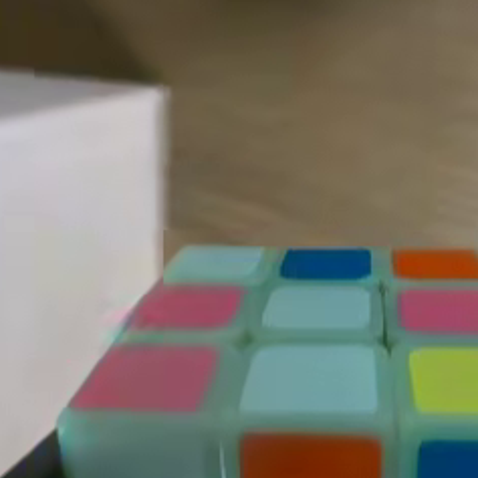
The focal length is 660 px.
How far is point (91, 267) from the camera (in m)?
0.23
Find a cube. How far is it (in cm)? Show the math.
Location: (313, 420)
Endpoints: (226, 454), (394, 454)
Size in the image = 394 - 226 = 168 px
True size ≈ 1.8 cm
Distance from the camera = focal length · true size / size in the image = 660 · 1.8 / 168 = 7.1 cm
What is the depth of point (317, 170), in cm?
23.8
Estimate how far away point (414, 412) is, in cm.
7.1
